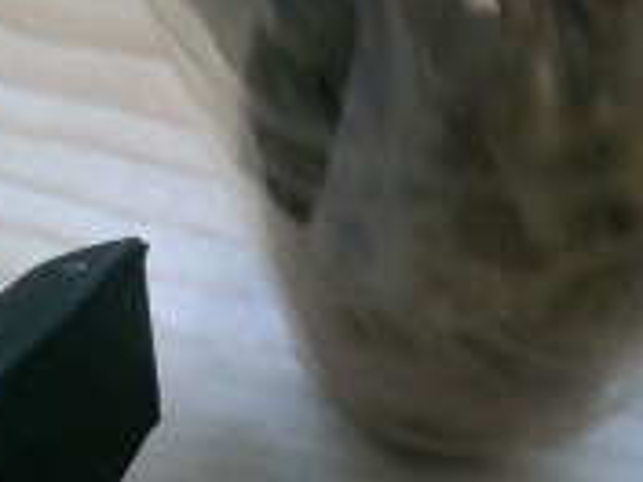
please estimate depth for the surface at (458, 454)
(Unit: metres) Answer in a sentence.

Its depth is about 0.110 meters.

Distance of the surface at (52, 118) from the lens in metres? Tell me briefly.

Somewhere near 0.148 meters.

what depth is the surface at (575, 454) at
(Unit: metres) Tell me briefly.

0.108 meters from the camera.

